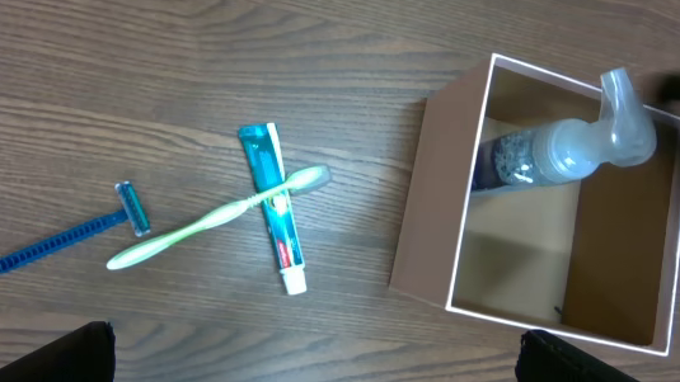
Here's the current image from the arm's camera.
### Printed on a clear overhead transparency and flipped over, which side of the blue razor @ (132, 213) would the toothbrush @ (308, 178) show up on, right or left?
(A) right (B) left
B

### For someone standing across from the camera and looking straight back at it, is the blue razor @ (132, 213) to the left or right of the toothbrush @ (308, 178)?
(A) left (B) right
B

### A crop window is centered on the small toothpaste tube @ (257, 135). To re-center it on the bottle @ (550, 154), which way should it slide, right or left?
(A) right (B) left
A

### Would an arrow drawn from the gripper pointing away from the small toothpaste tube @ (257, 135) aim to the left or right?
(A) left (B) right
B

### Reading the picture as a north-up map, is the blue razor @ (132, 213) further south than the bottle @ (550, 154)?
(A) no (B) yes
B

### Taking the gripper as zero, is the bottle @ (550, 154)'s sideways error toward the camera's right or left?
(A) left (B) right
B

